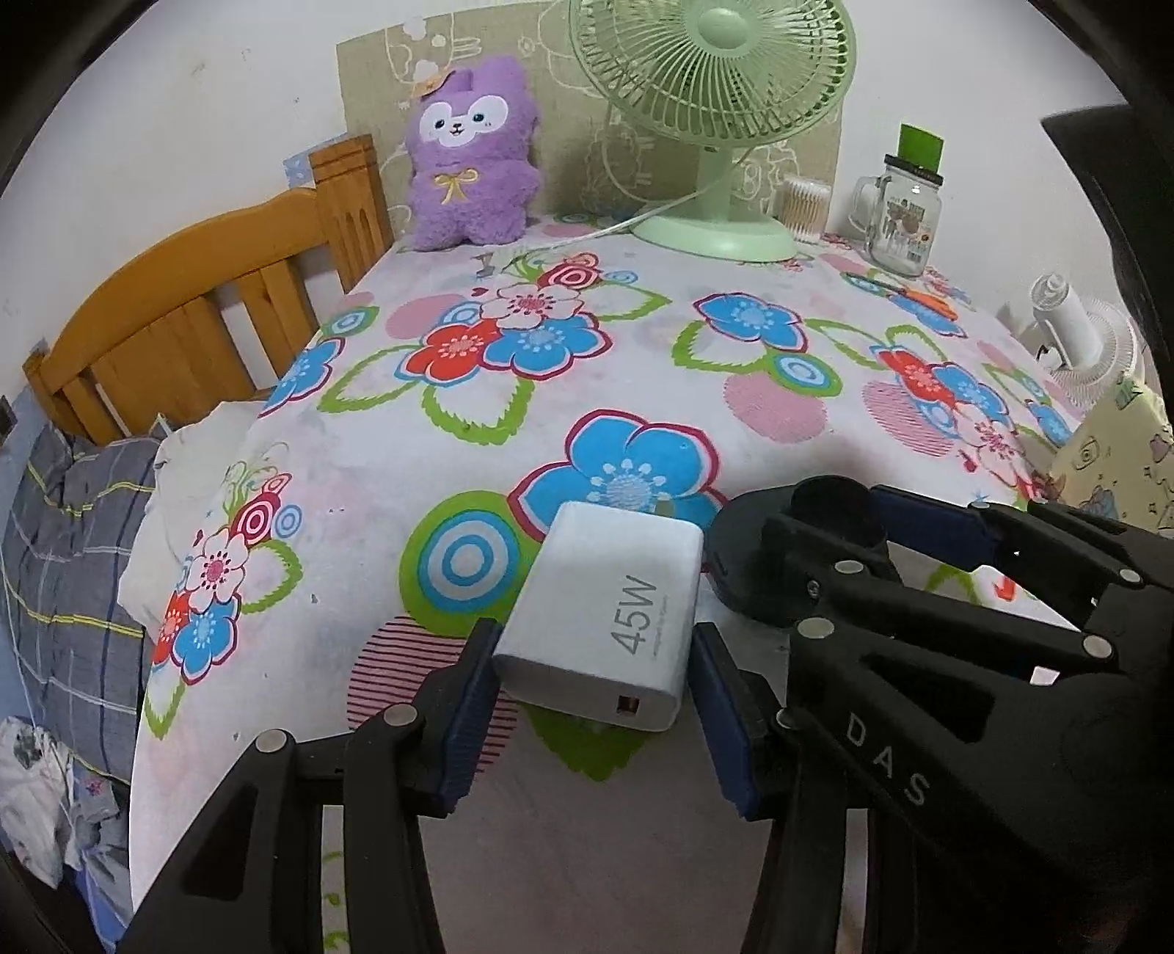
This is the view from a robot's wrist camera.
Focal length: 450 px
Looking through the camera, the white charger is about 107 mm away.
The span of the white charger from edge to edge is 44 mm.
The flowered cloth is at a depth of 207 mm.
